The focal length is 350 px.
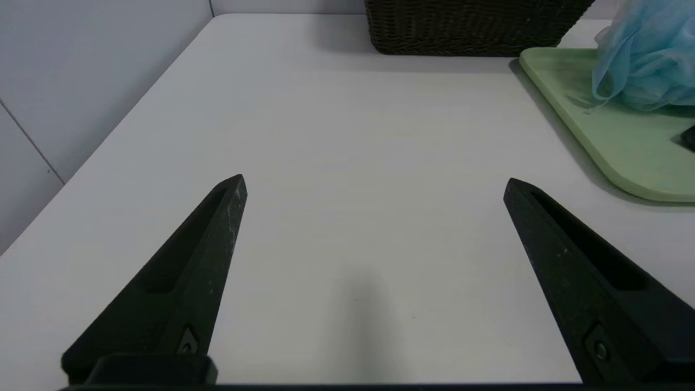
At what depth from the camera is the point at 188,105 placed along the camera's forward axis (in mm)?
357

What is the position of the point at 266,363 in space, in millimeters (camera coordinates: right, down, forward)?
(-40, 83, 176)

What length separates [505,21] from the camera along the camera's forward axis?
0.412 metres

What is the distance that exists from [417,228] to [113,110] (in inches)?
12.63

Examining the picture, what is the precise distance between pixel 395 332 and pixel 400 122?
0.687ft

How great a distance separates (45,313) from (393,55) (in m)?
0.424

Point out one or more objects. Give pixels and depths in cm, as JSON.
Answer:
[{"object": "dark basket", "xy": [467, 27], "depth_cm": 41.8}, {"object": "puff", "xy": [643, 54], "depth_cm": 32.4}]

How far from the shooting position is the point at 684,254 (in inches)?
8.88

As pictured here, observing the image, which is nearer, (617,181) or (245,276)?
(245,276)

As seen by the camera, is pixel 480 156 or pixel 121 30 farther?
pixel 121 30

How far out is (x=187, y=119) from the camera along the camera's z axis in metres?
0.339

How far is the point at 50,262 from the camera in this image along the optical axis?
218 millimetres

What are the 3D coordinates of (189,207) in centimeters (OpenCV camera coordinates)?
(-11.4, 0.7, 25.4)

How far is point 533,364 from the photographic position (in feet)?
0.578

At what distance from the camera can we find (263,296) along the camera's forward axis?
203mm

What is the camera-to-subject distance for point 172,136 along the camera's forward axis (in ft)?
1.045

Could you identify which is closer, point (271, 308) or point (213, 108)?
point (271, 308)

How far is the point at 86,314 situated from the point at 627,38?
18.91 inches
